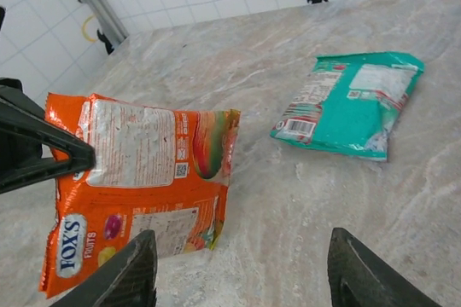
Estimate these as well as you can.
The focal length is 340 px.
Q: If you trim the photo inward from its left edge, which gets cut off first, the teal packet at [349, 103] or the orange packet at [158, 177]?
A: the orange packet
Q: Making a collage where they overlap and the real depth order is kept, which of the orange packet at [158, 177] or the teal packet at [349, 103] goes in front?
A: the orange packet
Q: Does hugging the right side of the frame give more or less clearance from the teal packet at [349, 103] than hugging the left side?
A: less
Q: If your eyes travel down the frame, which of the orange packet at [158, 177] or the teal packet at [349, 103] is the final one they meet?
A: the orange packet
